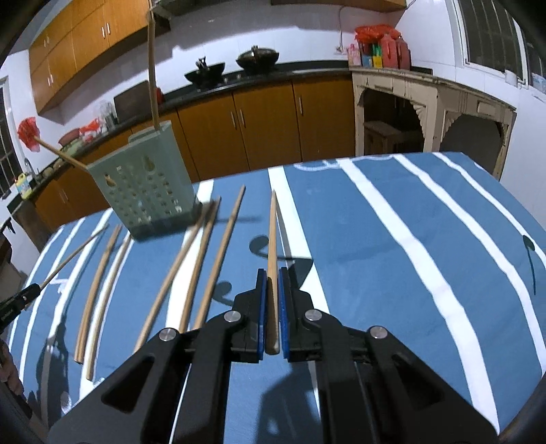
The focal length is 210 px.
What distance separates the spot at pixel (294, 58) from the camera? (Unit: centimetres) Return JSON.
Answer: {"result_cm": 142.2}
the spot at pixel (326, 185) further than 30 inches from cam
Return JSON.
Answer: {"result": false}
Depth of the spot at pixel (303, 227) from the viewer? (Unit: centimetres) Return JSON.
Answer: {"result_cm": 26.0}
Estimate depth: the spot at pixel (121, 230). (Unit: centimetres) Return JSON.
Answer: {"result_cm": 32.4}
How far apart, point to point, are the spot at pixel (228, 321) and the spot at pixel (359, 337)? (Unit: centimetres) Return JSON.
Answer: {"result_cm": 4.9}
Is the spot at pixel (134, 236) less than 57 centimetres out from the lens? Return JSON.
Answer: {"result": true}
